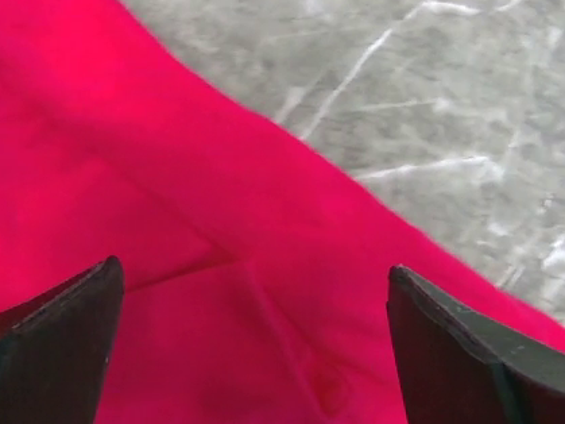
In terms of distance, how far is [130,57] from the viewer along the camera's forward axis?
0.181 meters

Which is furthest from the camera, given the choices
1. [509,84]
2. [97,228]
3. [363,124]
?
[509,84]

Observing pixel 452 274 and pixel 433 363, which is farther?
pixel 452 274

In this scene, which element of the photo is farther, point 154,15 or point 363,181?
point 363,181

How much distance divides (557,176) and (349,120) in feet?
0.403

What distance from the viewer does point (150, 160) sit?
0.187 metres

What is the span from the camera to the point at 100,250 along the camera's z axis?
0.189 m

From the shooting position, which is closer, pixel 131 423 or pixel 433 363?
pixel 433 363

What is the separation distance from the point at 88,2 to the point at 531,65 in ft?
0.671

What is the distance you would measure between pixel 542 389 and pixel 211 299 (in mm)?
150

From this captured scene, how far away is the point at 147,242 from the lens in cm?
19.5

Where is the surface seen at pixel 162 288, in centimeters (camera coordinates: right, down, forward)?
(-4.5, 2.8, 19.6)

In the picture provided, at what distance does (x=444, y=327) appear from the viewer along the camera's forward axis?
0.100 metres

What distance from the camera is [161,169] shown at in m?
0.188

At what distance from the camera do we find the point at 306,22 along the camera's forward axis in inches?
8.45

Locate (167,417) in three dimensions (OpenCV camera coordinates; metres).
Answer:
(-0.043, 0.077, 0.196)

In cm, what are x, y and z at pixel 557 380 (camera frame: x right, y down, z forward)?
(3.8, 2.3, 7.2)

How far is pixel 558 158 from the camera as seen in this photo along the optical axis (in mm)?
271

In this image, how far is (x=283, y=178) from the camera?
0.664 feet

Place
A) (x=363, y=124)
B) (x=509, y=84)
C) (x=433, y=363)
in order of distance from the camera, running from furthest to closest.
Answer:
(x=509, y=84) > (x=363, y=124) > (x=433, y=363)

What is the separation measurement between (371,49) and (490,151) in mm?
79

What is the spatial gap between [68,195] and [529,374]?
0.159 metres

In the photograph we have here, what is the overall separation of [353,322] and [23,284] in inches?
5.04
